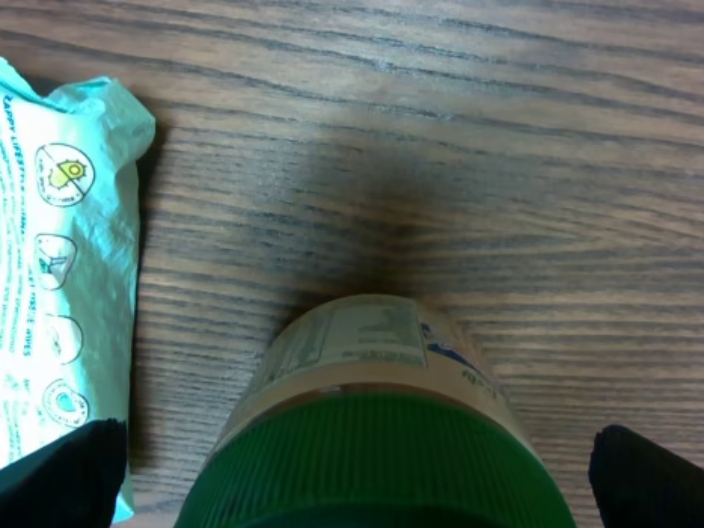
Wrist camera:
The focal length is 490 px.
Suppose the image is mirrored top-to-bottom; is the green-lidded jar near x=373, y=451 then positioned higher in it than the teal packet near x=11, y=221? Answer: yes
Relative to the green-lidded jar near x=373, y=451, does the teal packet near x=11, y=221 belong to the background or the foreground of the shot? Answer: the background
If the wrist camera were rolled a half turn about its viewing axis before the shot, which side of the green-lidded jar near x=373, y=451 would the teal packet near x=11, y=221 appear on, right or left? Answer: right
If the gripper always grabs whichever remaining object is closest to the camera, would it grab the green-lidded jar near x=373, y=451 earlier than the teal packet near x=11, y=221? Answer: yes
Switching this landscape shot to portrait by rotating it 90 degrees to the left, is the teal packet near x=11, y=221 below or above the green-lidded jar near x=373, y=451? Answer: below
